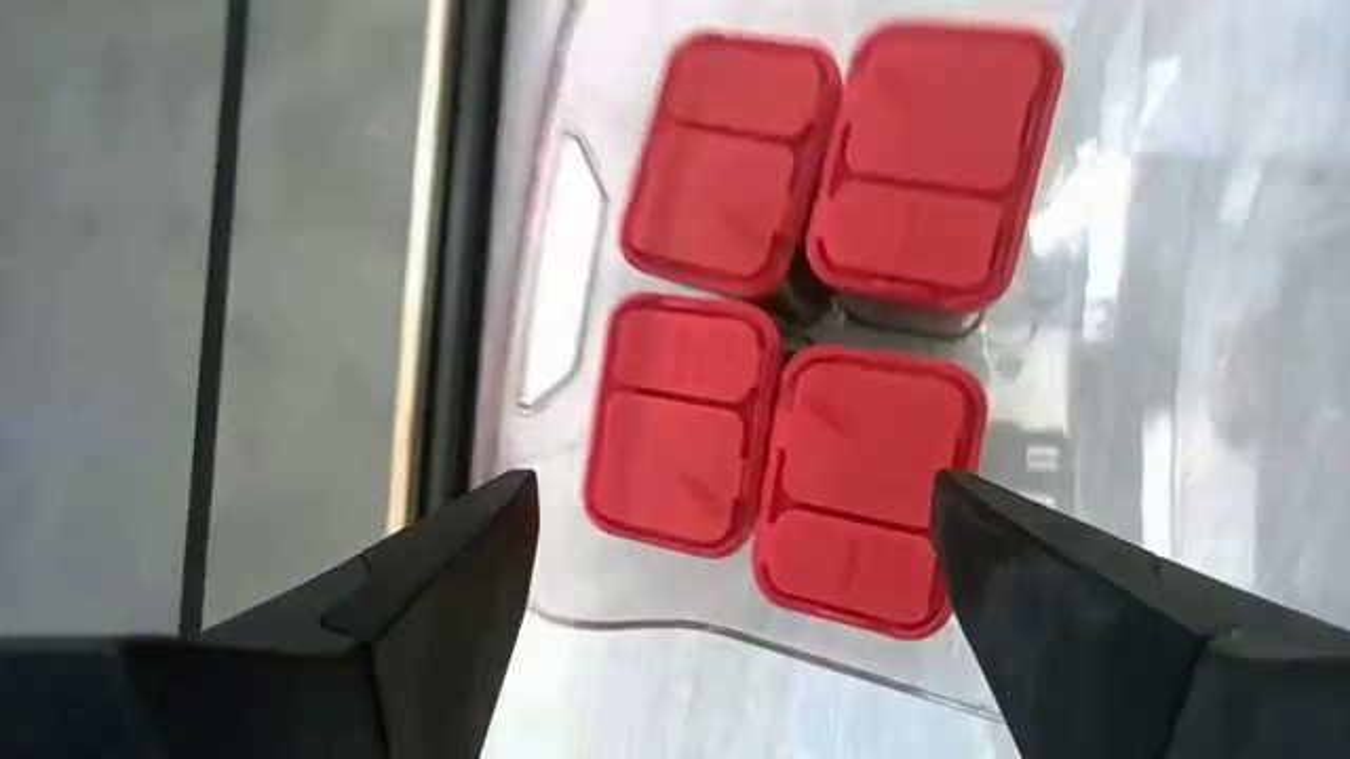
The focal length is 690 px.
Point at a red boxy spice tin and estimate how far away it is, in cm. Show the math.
Location: (690, 348)
Edge pixels: (662, 545), (701, 299)
Size in the image = sqrt((701 - 662)**2 + (545 - 299)**2) = 249 px
Real size ~ 6.4 cm
Depth = focal length * real size / size in the image = 690 * 6.4 / 249 = 17.7 cm
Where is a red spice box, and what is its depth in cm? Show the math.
Location: (878, 420)
Edge pixels: (843, 621), (891, 355)
Size in the image = sqrt((891 - 843)**2 + (621 - 355)**2) = 270 px
Real size ~ 6.5 cm
Depth = focal length * real size / size in the image = 690 * 6.5 / 270 = 16.6 cm
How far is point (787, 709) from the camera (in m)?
0.251
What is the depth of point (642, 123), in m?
0.278
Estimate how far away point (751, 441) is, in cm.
17.0
